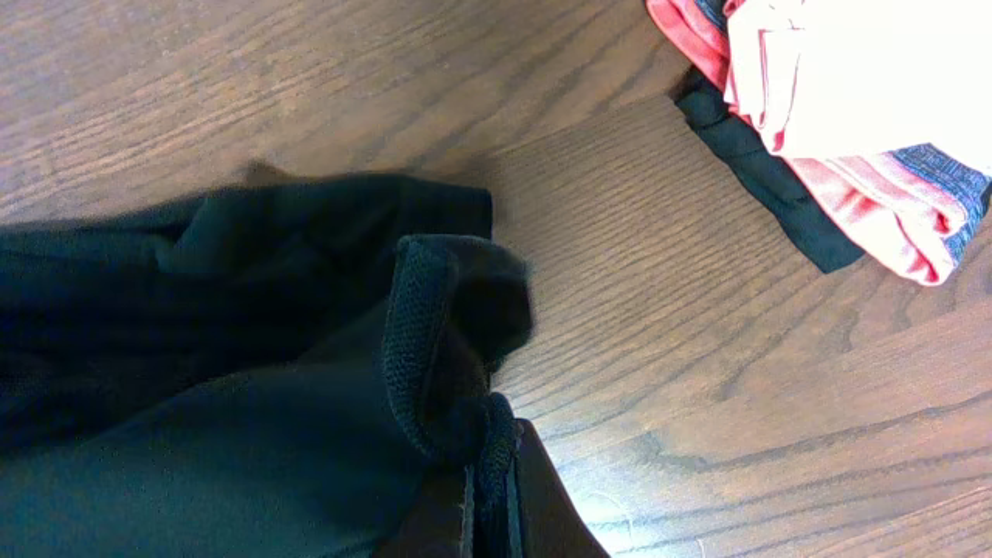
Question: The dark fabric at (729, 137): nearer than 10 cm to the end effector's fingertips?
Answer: nope

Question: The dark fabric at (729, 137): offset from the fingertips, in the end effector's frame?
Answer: right by 12.5 cm, up by 2.8 cm, forward by 20.2 cm

